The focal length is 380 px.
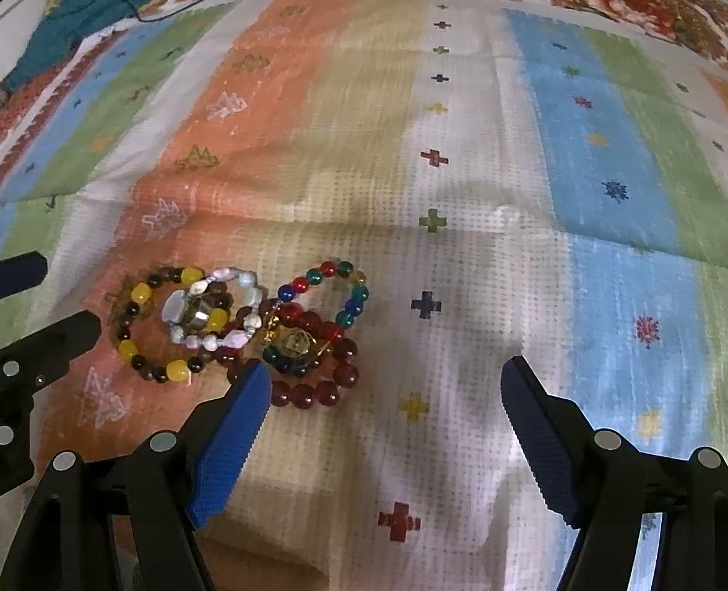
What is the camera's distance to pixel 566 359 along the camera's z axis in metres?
0.18

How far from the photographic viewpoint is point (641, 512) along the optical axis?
4.8cm

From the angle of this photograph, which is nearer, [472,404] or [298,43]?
[472,404]

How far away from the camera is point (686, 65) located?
0.33 meters

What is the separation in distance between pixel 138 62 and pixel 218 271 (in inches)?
15.43

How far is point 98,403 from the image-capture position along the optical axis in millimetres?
188

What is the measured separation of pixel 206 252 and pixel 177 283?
0.092 feet

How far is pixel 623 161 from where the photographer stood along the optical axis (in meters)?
0.24

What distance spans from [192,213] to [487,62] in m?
0.30

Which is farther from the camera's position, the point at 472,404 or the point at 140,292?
the point at 140,292

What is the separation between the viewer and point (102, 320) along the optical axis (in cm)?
21.1

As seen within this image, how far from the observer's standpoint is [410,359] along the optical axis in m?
0.19

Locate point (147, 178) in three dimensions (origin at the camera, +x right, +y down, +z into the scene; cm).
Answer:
(-17.8, -9.1, 26.4)

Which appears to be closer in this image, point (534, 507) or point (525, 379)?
point (525, 379)

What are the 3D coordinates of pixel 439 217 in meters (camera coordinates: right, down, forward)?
(0.046, -0.047, 0.226)

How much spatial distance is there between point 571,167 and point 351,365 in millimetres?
213

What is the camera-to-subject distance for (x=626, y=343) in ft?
0.60

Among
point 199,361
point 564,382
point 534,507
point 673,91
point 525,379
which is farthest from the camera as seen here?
point 673,91

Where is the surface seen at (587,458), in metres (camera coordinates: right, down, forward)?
(0.048, 0.037, 0.067)

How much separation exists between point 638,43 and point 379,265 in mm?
533

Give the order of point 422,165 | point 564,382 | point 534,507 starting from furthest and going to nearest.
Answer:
point 422,165
point 564,382
point 534,507

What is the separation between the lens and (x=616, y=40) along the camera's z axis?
347mm

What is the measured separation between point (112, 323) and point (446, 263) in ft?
0.71
